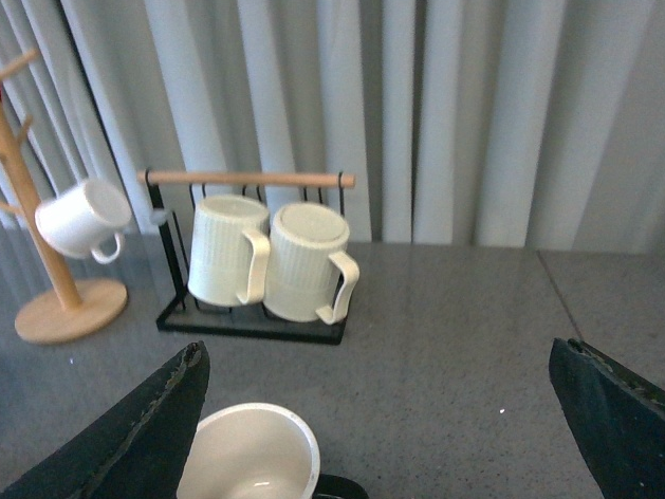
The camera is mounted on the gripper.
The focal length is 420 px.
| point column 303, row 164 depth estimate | 66.9cm |
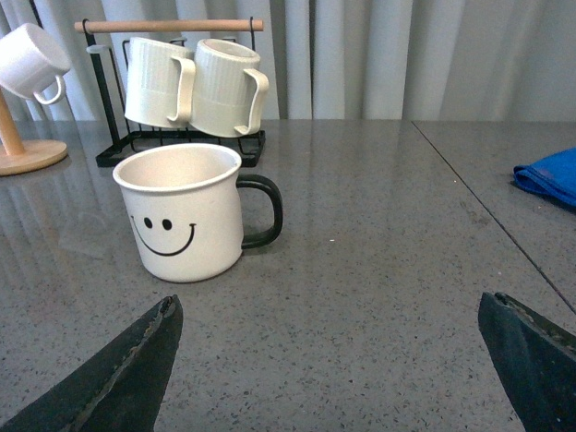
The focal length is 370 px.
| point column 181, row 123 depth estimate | 46.6cm |
